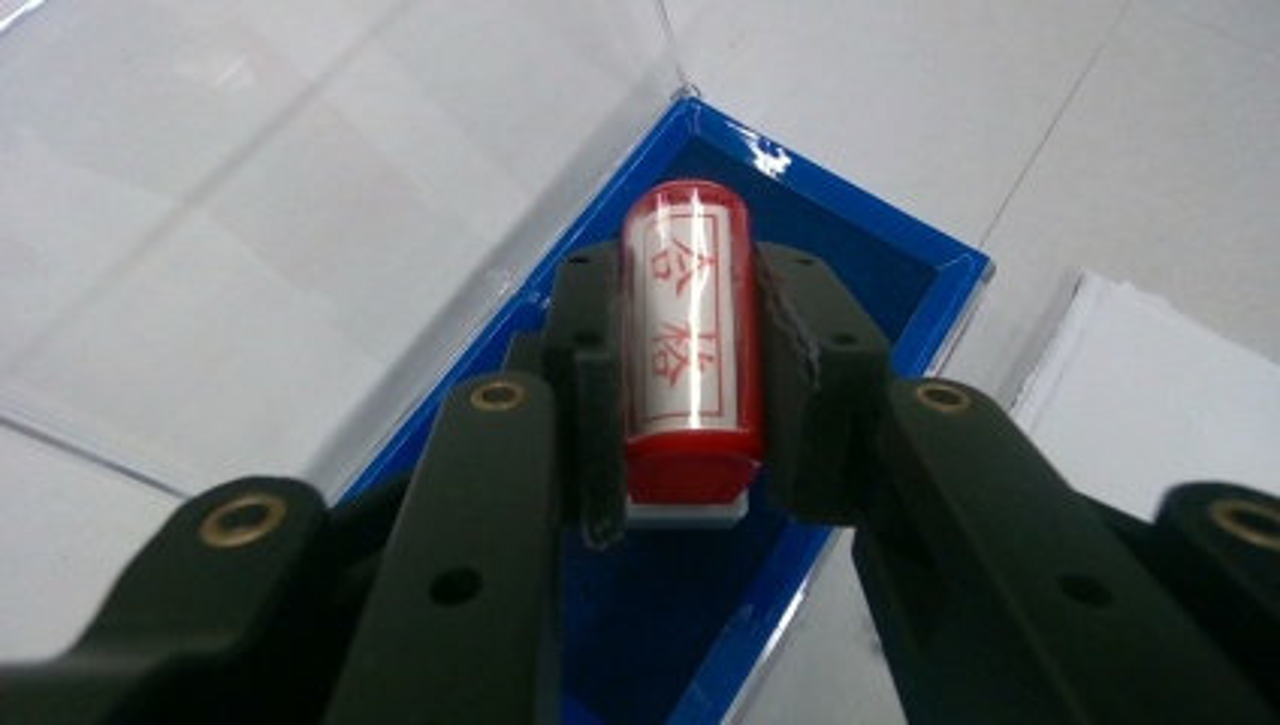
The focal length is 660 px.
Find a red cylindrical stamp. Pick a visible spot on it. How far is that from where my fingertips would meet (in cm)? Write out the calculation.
Where the fingertips would meet: pixel (669, 334), depth: about 10.8 cm
Red cylindrical stamp: pixel (689, 348), depth: about 9.5 cm
Ahead = object depth - fingertip depth = 9.5 - 10.8 = -1.3 cm
Right of the fingertips: about 0.2 cm
Down from the fingertips: about 0.3 cm
Distance = sqrt(ahead^2 + right^2 + down^2) = sqrt((-1.3)^2 + 0.2^2 + 0.3^2) = 1.3 cm
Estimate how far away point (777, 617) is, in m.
0.122
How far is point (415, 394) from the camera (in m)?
0.154
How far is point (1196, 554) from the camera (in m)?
0.060
